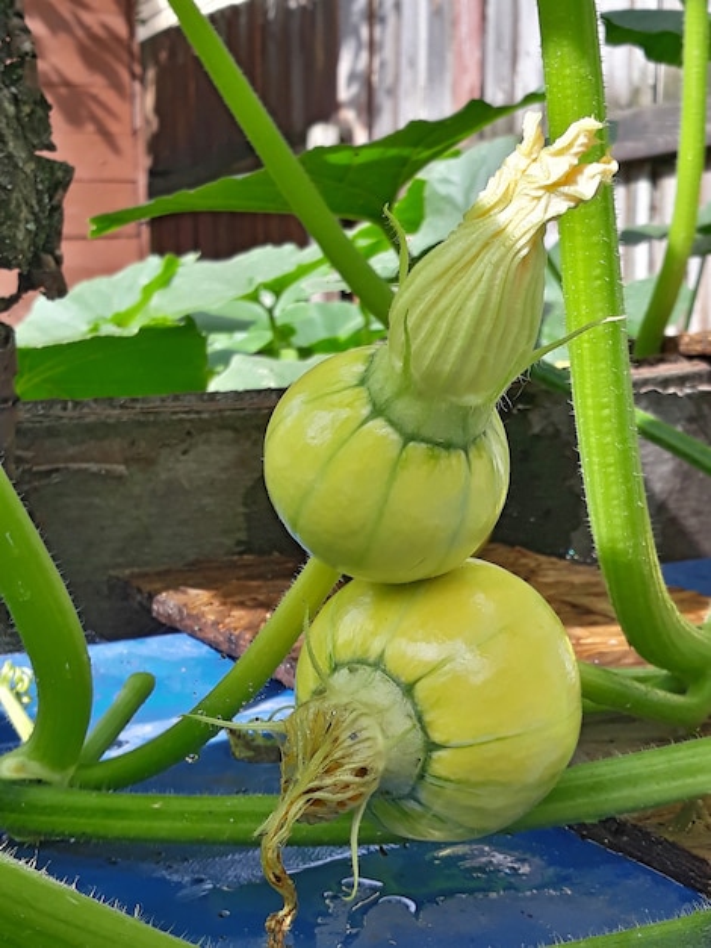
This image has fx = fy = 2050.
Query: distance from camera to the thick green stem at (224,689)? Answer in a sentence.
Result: The camera is 59.8 cm from the thick green stem at (224,689).
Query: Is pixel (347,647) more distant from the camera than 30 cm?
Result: Yes
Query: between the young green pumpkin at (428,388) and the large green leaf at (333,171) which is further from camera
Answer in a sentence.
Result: The large green leaf is the farther one.
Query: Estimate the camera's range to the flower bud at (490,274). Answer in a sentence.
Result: The flower bud at (490,274) sits about 46.8 cm away.
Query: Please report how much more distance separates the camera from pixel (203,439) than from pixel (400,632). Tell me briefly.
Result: Roughly 47.4 cm farther from the camera.
